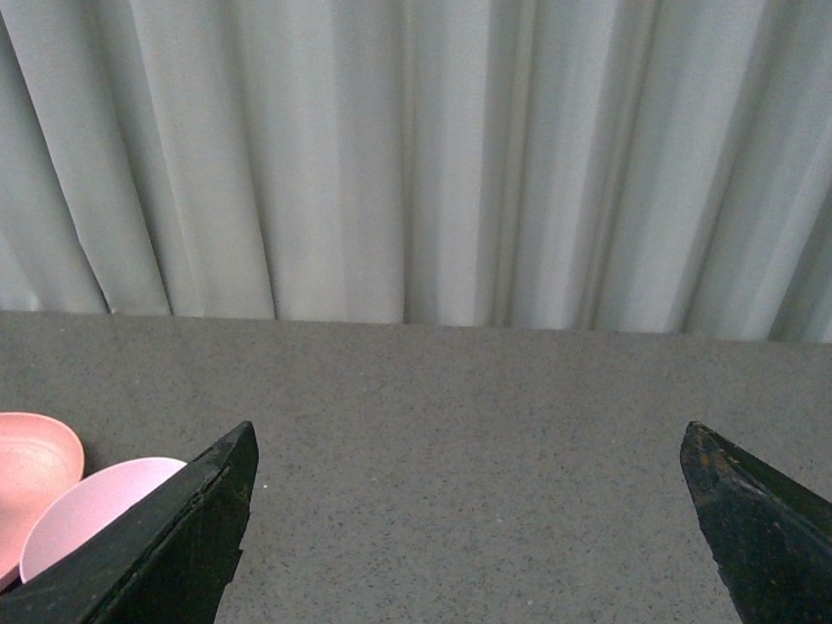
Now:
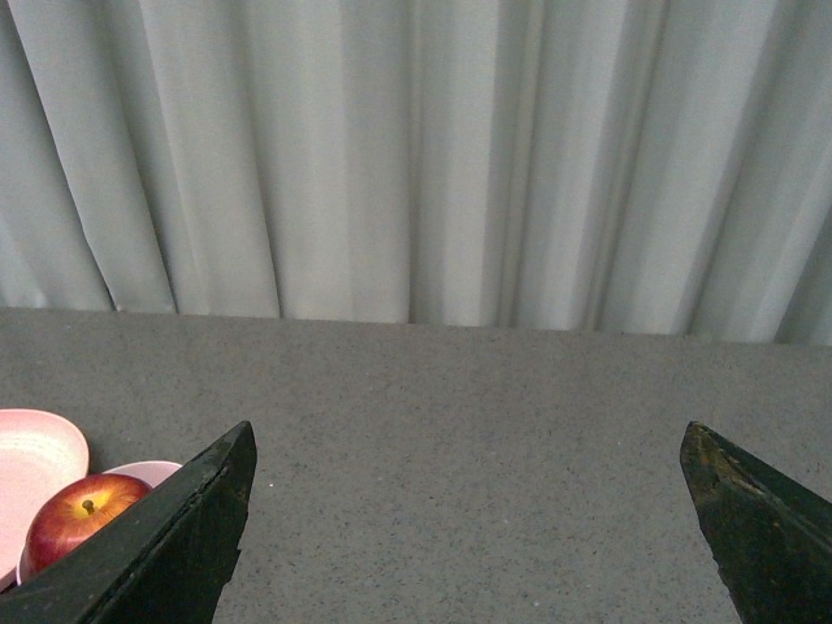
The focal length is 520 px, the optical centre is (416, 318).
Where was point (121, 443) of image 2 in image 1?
[115, 446]
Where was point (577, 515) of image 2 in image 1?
[571, 514]
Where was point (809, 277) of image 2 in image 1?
[802, 274]
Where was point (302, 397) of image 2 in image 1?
[296, 398]
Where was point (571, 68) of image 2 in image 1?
[563, 67]
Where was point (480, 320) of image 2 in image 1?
[475, 320]
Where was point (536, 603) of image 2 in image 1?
[529, 602]
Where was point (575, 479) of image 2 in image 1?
[569, 477]
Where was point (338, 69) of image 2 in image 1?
[330, 70]
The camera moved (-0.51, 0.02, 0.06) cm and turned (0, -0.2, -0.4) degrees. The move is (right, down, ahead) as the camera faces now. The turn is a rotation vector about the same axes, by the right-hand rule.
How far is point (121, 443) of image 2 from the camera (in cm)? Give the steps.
Match in image 1: (115, 446)
Lens distortion: small
Without the rotation = (115, 446) rotated by (0, 0.2, 0.4) degrees = (117, 444)
Parallax in x = 117 − 121 = -4 px, too small to triangulate
Depth ≈ 49.6 cm
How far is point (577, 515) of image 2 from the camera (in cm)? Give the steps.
Match in image 1: (571, 514)
Lens distortion: small
Without the rotation = (571, 514) rotated by (0, 0.2, 0.4) degrees = (572, 515)
Parallax in x = 572 − 577 = -5 px, too small to triangulate
Depth ≈ 42.7 cm
